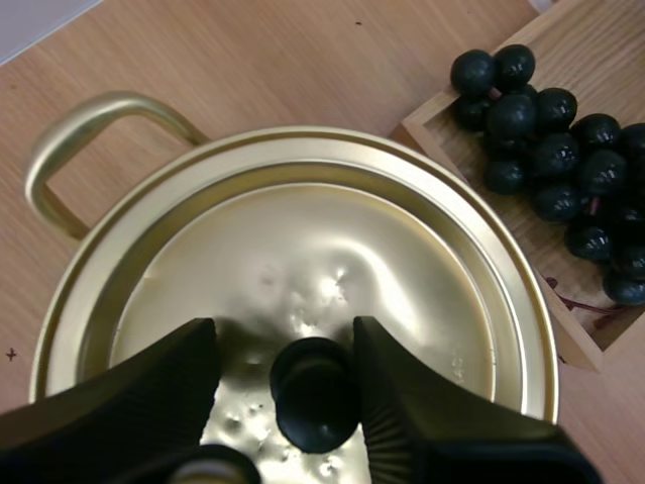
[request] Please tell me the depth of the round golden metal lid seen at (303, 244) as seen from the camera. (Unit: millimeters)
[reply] 133 millimeters, roughly.
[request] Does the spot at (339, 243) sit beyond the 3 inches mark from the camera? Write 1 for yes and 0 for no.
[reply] 1
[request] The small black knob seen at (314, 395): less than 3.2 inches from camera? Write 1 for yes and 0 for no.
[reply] 0
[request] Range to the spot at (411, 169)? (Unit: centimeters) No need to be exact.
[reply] The spot at (411, 169) sits about 14 centimeters away.
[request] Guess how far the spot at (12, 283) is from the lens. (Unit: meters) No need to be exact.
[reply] Approximately 0.19 meters.
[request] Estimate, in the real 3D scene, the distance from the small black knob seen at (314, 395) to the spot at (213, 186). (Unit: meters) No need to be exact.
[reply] The distance is about 0.07 meters.
